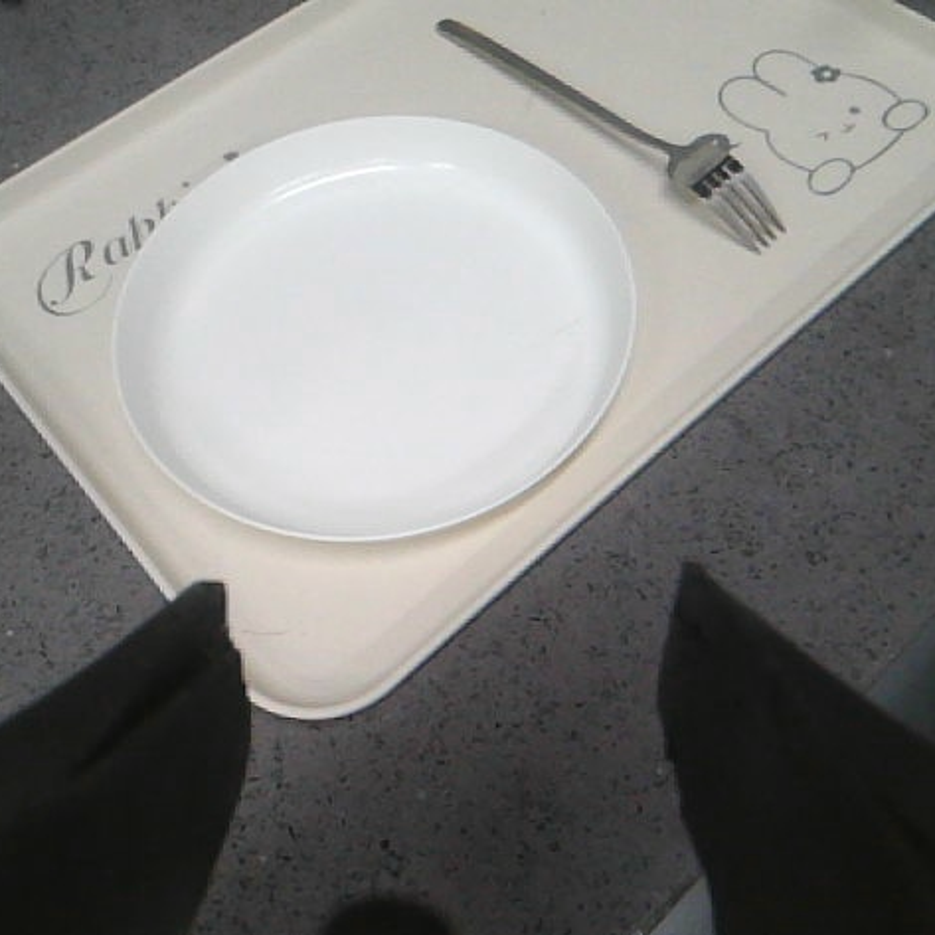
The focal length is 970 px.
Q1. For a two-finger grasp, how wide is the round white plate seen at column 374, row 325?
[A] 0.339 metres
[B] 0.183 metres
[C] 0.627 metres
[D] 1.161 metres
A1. [B]

